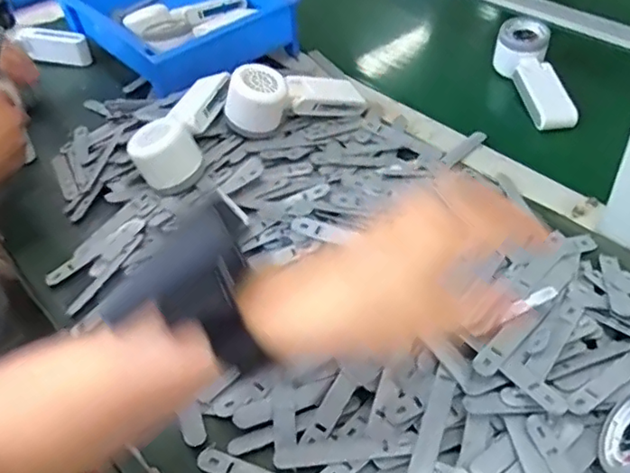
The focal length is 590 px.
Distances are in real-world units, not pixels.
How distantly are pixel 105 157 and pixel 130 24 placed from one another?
191 millimetres

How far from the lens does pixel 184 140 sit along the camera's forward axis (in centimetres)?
54.9

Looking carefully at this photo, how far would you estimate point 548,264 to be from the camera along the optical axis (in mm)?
470

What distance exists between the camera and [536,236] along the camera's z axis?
50.7 cm

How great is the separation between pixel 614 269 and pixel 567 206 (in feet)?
0.288

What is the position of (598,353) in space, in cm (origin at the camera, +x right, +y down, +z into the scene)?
(19.6, 8.1, 40.6)

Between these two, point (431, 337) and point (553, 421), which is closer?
point (553, 421)

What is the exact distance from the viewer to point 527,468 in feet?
1.158

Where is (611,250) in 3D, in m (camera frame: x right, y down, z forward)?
(0.257, 0.012, 0.510)

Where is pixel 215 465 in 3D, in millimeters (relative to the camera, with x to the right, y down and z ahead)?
(-66, 152, 390)

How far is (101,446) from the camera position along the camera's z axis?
0.308m

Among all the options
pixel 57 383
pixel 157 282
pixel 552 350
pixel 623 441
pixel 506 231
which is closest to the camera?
pixel 157 282

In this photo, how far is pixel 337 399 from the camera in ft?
1.338

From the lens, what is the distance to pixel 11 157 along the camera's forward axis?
0.588 meters

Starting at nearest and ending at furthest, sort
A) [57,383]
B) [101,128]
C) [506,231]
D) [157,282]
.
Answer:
[157,282] → [57,383] → [506,231] → [101,128]

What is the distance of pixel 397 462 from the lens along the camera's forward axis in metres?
0.373

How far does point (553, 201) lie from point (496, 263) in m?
0.136

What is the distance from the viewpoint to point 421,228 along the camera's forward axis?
0.939 ft

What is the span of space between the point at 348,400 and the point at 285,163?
278 millimetres

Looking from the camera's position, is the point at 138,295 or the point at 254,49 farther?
the point at 254,49

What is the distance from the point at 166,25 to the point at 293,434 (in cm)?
53.8

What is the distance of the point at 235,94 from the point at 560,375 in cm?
39.0

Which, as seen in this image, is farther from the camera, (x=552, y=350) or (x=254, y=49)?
(x=254, y=49)
